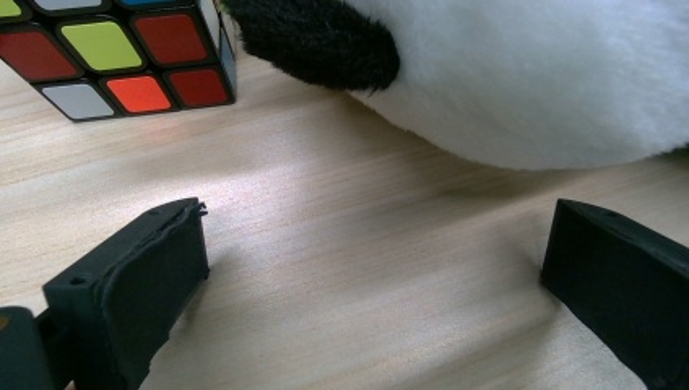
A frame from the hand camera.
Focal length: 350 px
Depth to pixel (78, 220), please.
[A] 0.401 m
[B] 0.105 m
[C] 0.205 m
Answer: [B]
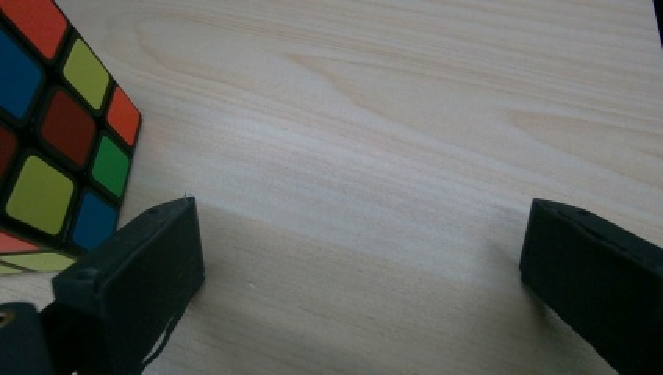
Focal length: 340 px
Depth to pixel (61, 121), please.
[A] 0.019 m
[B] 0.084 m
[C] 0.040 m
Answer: [B]
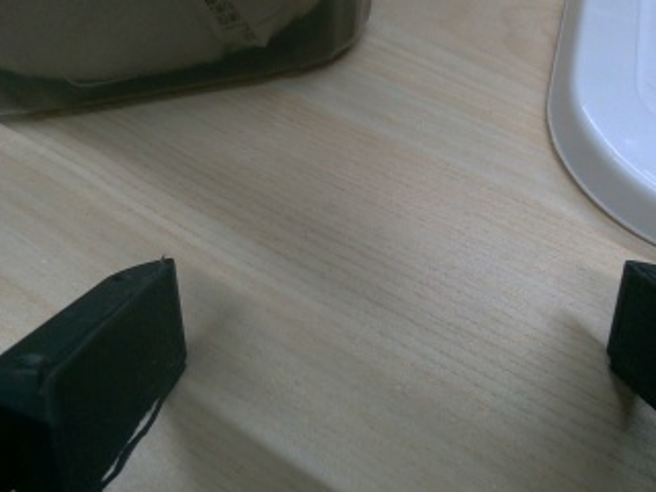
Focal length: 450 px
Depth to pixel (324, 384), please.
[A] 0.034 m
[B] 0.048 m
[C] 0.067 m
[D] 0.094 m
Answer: [D]
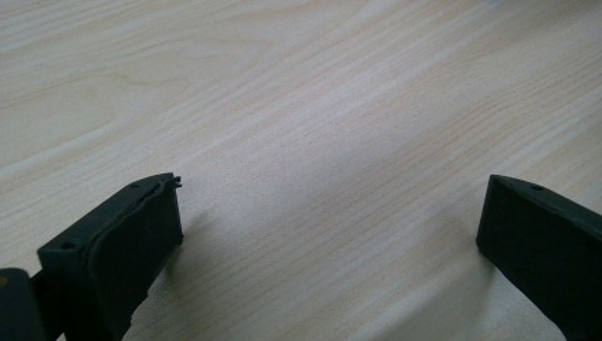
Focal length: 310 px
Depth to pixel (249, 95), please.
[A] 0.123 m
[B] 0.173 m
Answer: [A]
